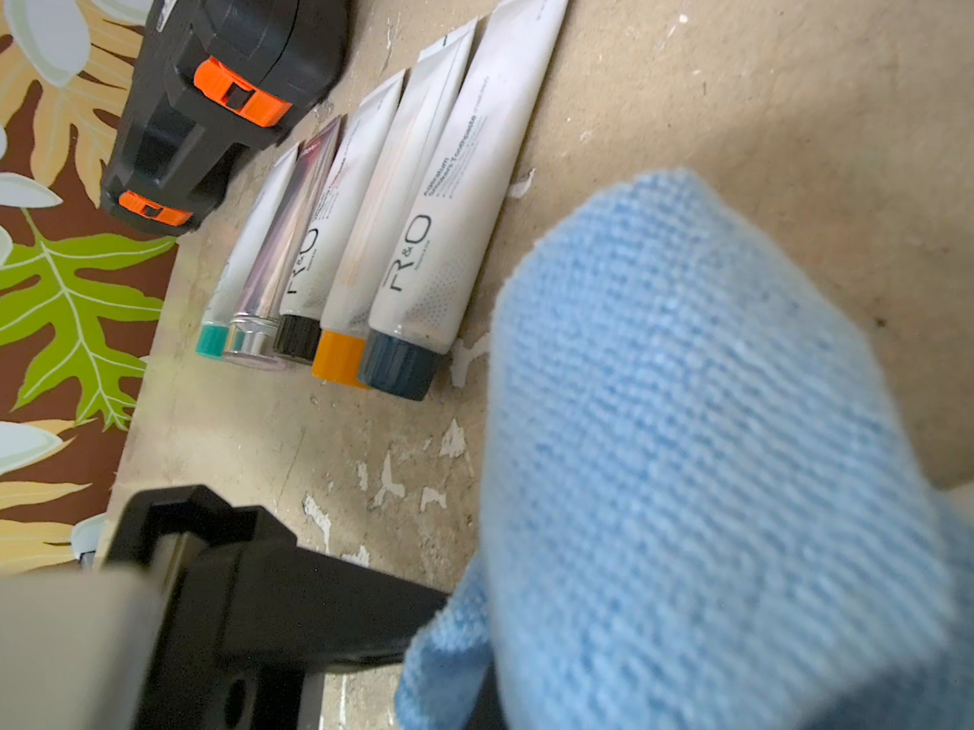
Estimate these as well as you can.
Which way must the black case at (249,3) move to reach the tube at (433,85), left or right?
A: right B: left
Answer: A: right
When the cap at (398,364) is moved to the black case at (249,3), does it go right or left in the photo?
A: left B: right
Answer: A: left
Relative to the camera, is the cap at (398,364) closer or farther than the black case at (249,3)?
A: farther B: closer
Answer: B: closer
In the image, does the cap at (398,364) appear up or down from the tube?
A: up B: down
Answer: B: down
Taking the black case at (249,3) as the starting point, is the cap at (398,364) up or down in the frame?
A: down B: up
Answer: A: down
